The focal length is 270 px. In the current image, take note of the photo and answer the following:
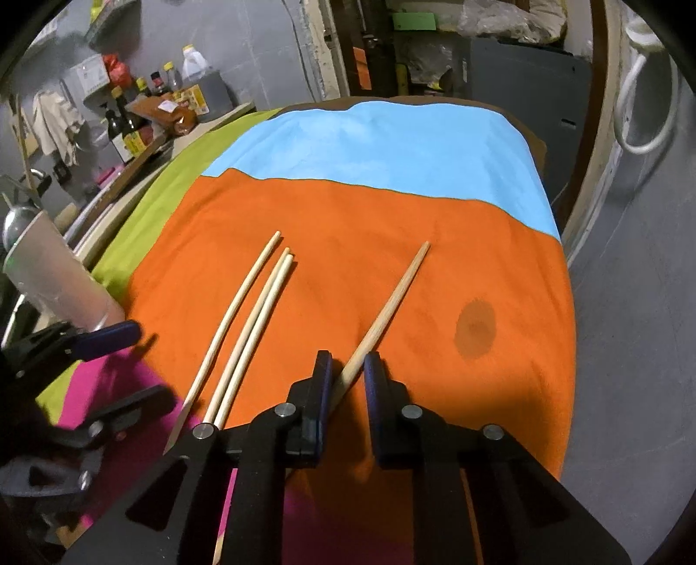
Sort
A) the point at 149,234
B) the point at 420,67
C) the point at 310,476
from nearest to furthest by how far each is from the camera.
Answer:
the point at 310,476 < the point at 149,234 < the point at 420,67

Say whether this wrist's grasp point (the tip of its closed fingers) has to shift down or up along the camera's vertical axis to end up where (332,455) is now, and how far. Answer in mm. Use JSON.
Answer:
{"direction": "down", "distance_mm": 35}

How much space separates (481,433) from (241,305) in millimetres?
144

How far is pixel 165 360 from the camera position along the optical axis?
0.145 m

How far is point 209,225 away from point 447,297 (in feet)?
0.654

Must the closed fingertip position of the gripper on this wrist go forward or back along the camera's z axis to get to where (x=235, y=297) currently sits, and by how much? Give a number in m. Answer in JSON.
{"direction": "forward", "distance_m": 0.028}

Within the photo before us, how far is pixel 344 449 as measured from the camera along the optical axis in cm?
10.1

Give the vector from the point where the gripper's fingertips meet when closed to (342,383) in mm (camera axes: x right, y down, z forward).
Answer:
(-2, 6, -12)

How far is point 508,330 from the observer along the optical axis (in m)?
0.114

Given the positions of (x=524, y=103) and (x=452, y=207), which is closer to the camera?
(x=452, y=207)

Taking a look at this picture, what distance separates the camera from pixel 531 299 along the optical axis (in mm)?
119

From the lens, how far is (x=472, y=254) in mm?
140

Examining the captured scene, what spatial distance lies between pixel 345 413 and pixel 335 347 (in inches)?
1.33

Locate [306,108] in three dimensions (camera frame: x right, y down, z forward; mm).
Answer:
(-57, -268, 326)

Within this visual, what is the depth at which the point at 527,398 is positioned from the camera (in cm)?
9.4

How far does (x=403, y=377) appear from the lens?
4.52 inches

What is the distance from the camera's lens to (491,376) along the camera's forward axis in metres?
0.105

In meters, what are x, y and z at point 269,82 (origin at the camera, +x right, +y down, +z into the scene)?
(-0.197, -0.536, 0.516)

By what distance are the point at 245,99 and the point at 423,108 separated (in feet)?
1.910

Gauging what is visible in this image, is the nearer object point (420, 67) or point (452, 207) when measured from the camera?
point (452, 207)

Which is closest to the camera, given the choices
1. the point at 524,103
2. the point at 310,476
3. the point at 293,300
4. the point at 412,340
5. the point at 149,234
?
the point at 310,476

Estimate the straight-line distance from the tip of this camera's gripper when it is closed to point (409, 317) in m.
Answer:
0.039

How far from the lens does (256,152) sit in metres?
0.252

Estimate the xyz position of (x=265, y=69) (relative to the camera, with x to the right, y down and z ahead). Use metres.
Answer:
(-0.204, -0.561, 0.482)

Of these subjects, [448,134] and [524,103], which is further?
[524,103]

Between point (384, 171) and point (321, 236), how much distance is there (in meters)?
0.079

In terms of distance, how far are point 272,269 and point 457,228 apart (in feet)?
0.390
